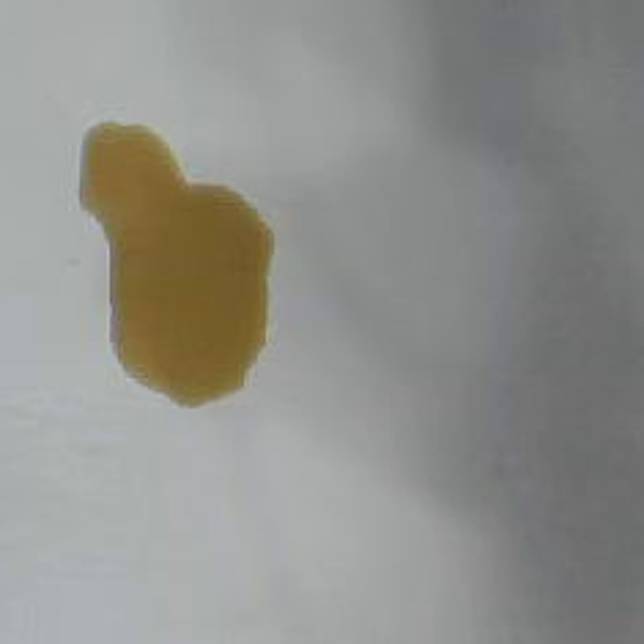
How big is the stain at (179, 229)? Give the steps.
Real size ≈ 6.8 cm
Edges: (158, 136), (218, 398)
Apparent size = sqrt((218 - 158)^2 + (398 - 136)^2) = 269 px
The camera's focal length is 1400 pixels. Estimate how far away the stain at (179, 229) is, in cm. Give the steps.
Depth = focal length * real size / apparent size = 1400 * 6.8 / 269 = 35.4 cm
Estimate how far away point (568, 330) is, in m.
0.290
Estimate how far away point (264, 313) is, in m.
0.341
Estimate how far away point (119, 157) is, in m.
0.364
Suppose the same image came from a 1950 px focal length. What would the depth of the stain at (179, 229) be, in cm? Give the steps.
Depth = focal length * real size / apparent size = 1950 * 6.8 / 269 = 49.3 cm
